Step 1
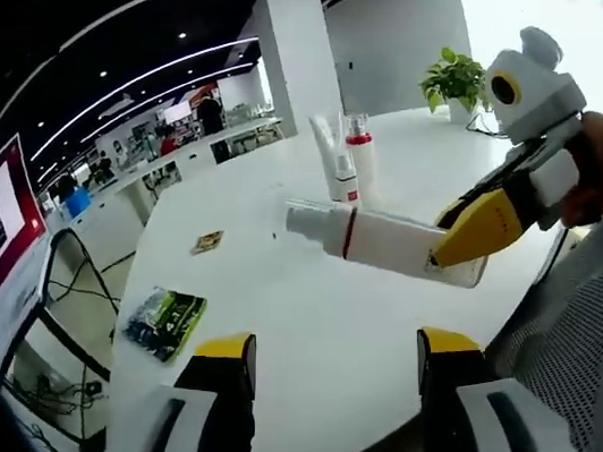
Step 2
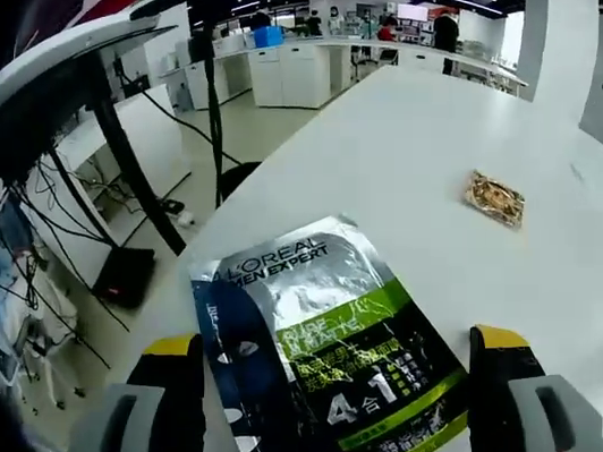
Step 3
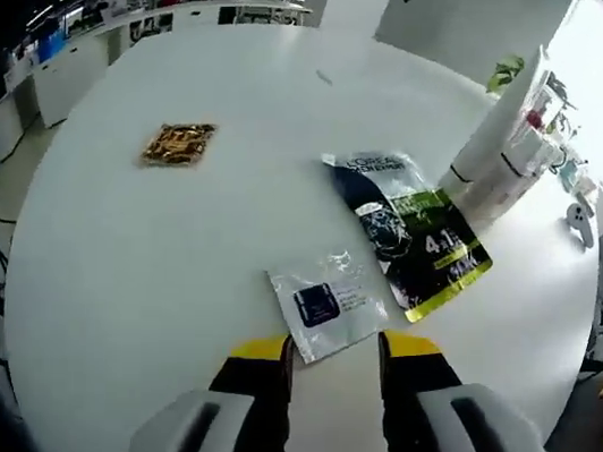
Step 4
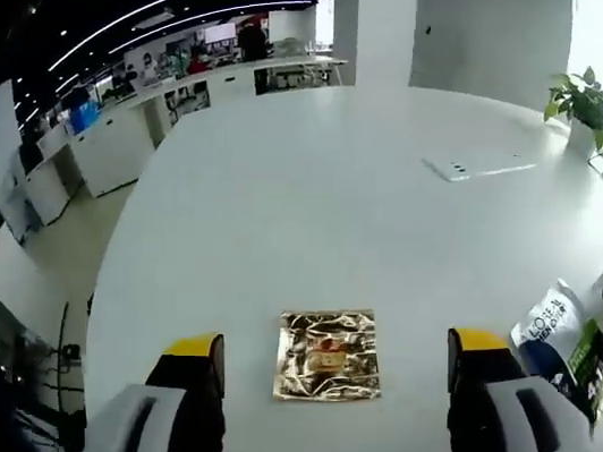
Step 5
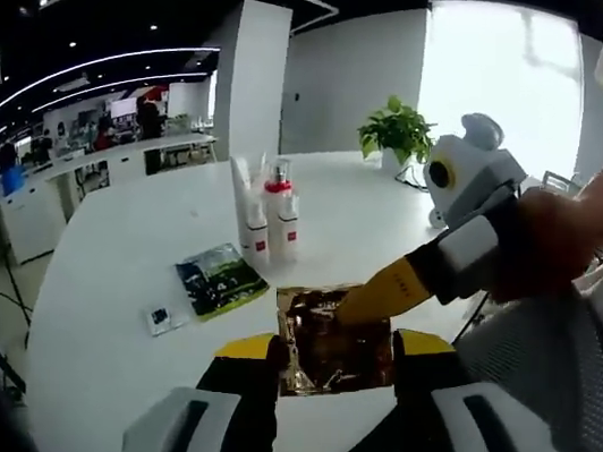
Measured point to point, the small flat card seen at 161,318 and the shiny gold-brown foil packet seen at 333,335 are 0.9 feet apart.
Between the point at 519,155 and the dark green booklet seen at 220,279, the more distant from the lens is the point at 519,155.
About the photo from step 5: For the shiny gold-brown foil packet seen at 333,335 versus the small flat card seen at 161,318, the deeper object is the small flat card.
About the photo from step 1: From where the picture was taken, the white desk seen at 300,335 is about 0.8 feet away.
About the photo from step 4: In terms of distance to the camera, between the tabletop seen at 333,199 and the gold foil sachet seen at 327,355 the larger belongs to the tabletop.
